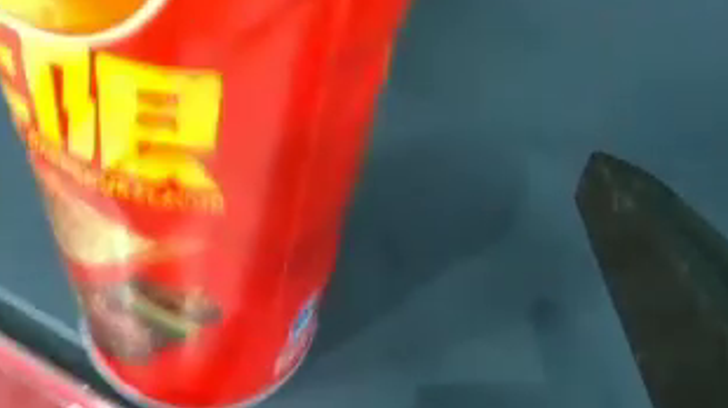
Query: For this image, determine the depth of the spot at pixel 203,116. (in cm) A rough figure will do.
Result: Looks like 10 cm.
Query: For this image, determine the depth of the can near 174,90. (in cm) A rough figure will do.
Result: Looks like 9 cm.
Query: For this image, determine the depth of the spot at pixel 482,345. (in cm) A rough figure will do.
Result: Looks like 23 cm.
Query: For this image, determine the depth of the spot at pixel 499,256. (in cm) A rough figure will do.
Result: Looks like 25 cm.
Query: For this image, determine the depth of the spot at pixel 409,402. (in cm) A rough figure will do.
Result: Looks like 22 cm.
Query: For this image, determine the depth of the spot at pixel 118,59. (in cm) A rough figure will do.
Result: Looks like 9 cm.
